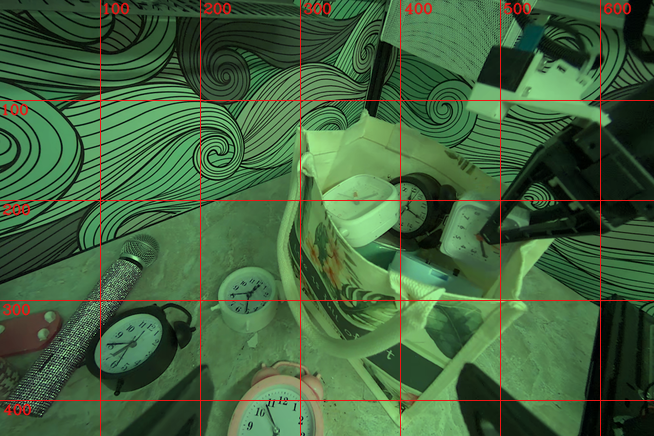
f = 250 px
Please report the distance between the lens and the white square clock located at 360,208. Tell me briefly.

32.1 cm from the camera.

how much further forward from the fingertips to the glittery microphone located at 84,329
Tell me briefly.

That'd be 17.6 cm.

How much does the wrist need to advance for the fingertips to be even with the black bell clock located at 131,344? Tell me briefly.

16.0 cm.

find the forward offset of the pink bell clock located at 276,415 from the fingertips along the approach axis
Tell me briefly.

Looks like 11.4 cm.

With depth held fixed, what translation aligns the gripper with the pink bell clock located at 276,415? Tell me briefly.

That's 7.0 cm left and 23.8 cm down.

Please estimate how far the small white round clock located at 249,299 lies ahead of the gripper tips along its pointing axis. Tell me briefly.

Something like 23.6 cm.

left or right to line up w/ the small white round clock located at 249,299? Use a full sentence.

For the small white round clock located at 249,299, it's left.

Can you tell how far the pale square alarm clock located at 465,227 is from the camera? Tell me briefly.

About 27.4 cm.

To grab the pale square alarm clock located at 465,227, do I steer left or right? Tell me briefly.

Right, that's it.

